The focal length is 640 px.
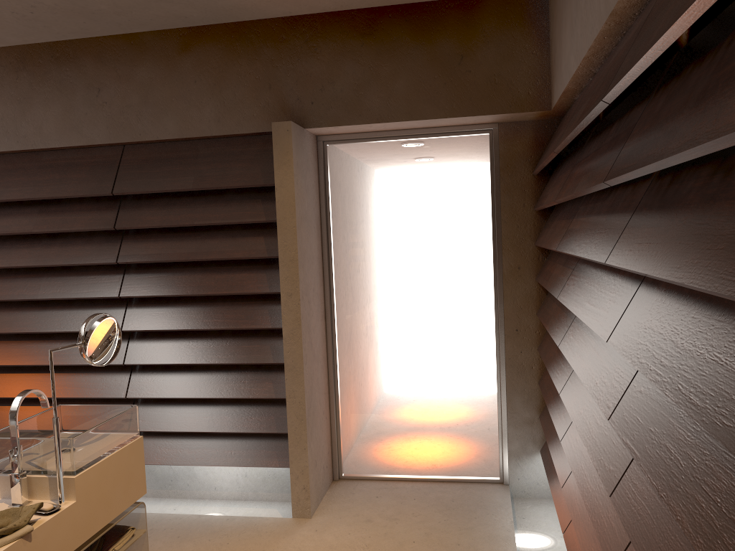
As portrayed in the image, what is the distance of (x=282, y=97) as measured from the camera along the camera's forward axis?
3.37 meters

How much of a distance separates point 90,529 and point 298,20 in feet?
8.38

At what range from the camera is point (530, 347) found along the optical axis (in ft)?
11.4

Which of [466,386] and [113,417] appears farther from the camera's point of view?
[466,386]

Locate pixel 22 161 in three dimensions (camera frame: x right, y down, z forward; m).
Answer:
(-2.01, -0.67, 3.71)

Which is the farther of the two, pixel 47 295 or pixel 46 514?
pixel 47 295

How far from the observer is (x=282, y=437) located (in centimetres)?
350

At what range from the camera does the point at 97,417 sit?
2.49m

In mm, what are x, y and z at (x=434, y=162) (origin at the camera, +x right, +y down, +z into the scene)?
(372, -627, 3530)

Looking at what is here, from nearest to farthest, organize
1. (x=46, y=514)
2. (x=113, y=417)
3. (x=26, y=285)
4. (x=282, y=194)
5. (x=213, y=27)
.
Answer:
(x=46, y=514) < (x=113, y=417) < (x=282, y=194) < (x=213, y=27) < (x=26, y=285)

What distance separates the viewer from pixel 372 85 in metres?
3.28

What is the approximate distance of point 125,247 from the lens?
3546mm

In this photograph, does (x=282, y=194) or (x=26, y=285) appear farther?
(x=26, y=285)

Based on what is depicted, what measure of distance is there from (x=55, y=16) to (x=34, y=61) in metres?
0.78

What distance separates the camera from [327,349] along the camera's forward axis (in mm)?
3681

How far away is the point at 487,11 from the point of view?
3156 mm

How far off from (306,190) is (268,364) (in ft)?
3.20

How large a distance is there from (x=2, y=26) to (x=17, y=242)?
1.22 m

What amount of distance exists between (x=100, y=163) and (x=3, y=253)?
2.57ft

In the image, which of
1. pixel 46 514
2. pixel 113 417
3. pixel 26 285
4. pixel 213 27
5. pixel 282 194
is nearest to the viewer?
pixel 46 514

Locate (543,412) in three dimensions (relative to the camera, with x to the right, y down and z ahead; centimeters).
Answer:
(95, 74, 344)

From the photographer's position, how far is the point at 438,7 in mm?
3196

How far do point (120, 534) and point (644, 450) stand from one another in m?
1.98
